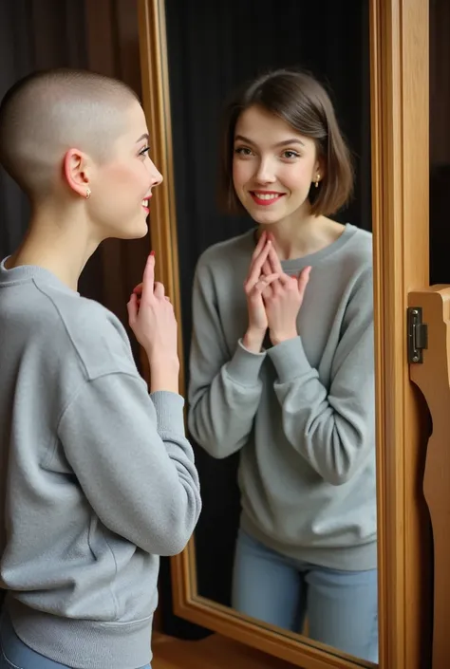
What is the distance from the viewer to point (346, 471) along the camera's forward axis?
153 centimetres

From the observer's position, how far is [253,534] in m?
1.72

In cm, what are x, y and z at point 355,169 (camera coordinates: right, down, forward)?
(23, -30, 148)

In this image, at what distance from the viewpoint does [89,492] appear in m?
0.98

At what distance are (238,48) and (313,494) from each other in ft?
2.87

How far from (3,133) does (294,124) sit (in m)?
0.60

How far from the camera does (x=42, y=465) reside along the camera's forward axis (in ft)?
3.23

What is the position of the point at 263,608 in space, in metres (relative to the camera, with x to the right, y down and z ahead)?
(0.08, 0.57, 1.72)

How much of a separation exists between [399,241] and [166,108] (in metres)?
0.59

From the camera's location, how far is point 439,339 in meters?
1.40

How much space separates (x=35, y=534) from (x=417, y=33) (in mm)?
1011

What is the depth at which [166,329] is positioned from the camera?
119cm

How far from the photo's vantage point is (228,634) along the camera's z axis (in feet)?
5.84

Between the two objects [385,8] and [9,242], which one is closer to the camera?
[385,8]

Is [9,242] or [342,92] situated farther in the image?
[9,242]

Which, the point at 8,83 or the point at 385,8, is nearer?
the point at 385,8

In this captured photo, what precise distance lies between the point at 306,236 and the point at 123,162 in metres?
0.57

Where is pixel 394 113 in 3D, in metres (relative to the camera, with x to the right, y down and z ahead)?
(0.28, -0.36, 1.36)

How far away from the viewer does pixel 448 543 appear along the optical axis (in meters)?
1.48

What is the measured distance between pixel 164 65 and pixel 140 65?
7 cm

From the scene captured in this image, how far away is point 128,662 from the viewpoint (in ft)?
3.55
